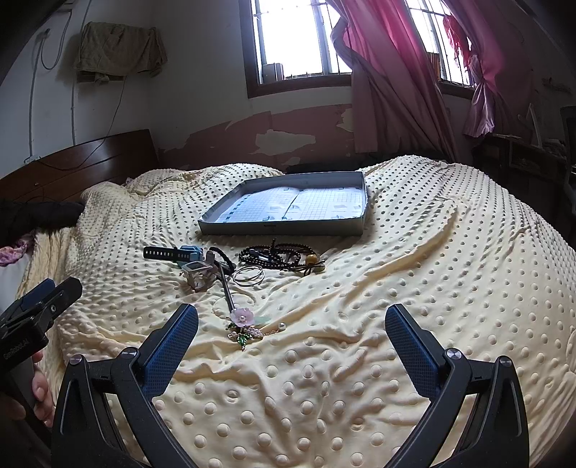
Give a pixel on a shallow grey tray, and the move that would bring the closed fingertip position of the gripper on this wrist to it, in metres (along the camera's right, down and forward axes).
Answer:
(284, 228), offset (-0.009, -0.062, 0.261)

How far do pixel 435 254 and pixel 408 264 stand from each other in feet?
0.174

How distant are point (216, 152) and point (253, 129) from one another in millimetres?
313

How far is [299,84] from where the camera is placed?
3.518ft

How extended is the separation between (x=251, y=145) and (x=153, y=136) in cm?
88.8

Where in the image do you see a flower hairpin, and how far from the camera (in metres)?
[243,320], 0.214 metres

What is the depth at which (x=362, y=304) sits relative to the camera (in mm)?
216

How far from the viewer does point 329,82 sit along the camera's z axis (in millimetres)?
1028

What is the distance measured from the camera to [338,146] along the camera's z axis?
1202 millimetres

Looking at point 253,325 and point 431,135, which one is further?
point 431,135

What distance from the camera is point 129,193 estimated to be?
85.1 centimetres

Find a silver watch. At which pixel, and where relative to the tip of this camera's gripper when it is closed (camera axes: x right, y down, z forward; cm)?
(196, 274), offset (-12.9, 0.6, 15.6)

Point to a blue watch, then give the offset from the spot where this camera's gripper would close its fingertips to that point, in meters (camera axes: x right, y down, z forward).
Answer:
[181, 253], offset (-0.166, -0.020, 0.183)

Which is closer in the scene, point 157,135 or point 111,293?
point 111,293

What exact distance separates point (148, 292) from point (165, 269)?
62 mm

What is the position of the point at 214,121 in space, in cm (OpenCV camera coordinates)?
(-50.9, -82.9, 128.2)

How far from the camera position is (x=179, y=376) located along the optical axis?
0.155 meters

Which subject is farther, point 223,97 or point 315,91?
point 223,97

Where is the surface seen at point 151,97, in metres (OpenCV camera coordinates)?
(-1.107, -1.179, 1.232)

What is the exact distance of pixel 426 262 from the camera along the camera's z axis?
257mm

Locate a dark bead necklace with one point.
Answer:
[275, 253]

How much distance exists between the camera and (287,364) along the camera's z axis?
16.6 cm
